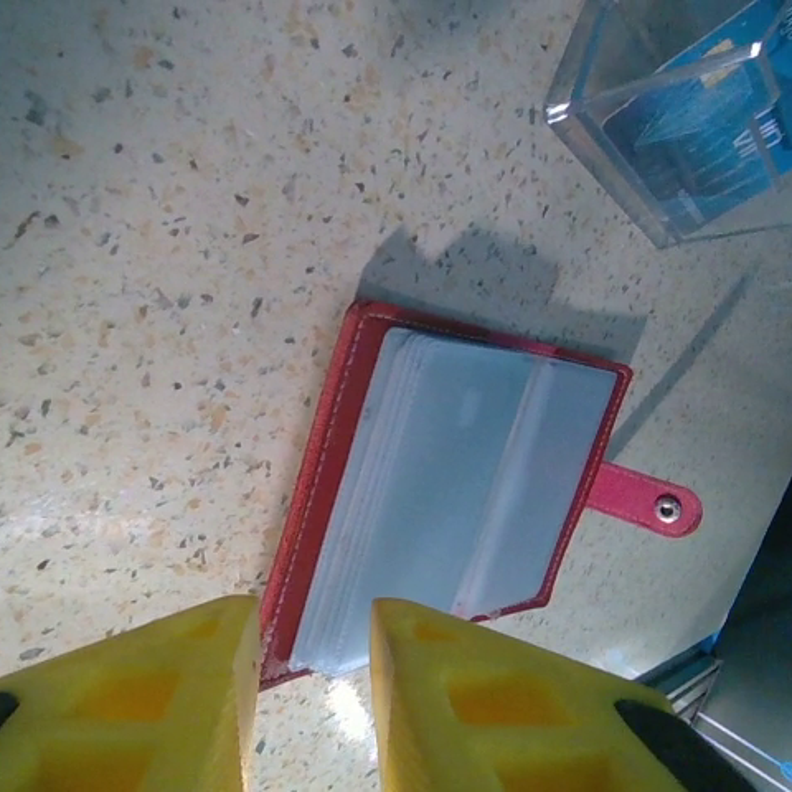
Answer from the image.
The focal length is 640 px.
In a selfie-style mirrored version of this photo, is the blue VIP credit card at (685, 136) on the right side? no
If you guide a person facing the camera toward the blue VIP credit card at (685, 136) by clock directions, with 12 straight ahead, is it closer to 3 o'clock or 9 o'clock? 9 o'clock
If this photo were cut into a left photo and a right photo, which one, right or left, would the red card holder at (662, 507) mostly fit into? right
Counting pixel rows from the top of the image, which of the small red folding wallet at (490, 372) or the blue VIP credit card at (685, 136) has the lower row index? the blue VIP credit card
